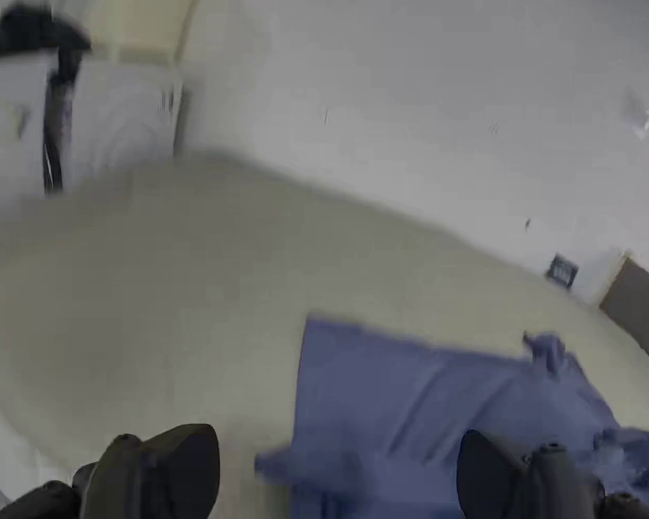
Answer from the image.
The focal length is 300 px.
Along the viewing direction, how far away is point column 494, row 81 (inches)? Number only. 36.6
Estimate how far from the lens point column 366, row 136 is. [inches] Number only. 44.5
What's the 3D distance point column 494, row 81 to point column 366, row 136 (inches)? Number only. 22.9
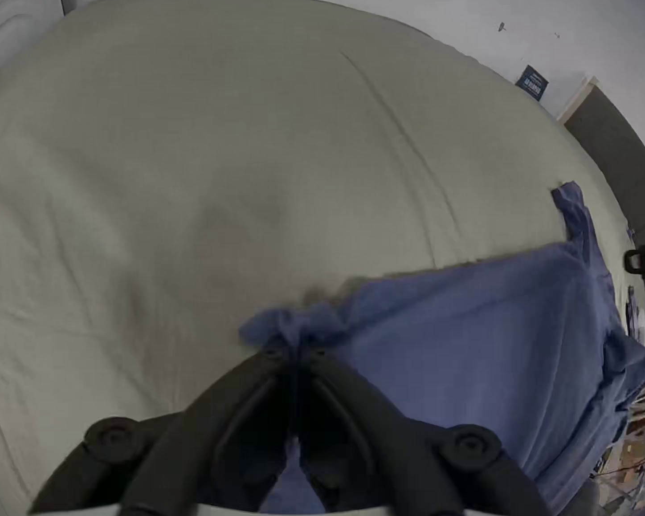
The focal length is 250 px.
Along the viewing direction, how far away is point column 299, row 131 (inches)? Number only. 7.0
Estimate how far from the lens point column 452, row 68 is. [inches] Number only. 16.3
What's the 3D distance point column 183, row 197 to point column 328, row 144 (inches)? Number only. 4.4
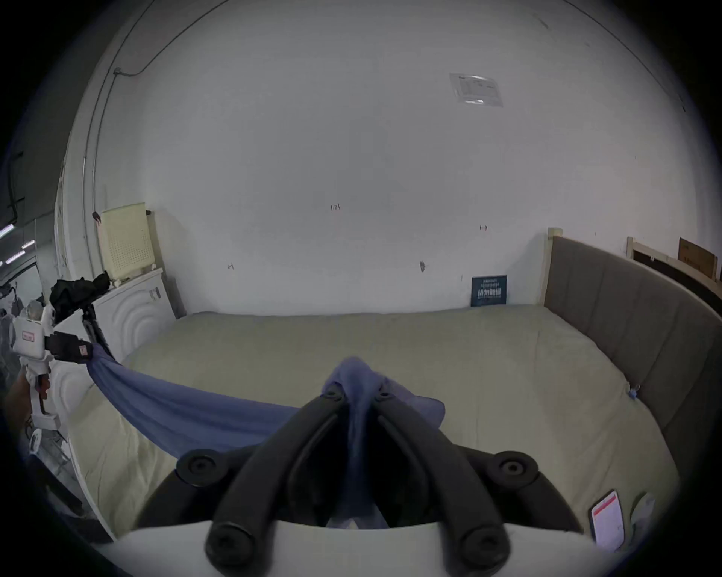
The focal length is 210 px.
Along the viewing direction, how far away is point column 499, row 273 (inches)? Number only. 32.4
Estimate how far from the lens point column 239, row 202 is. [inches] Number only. 34.8
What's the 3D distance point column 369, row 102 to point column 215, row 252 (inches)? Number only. 42.2
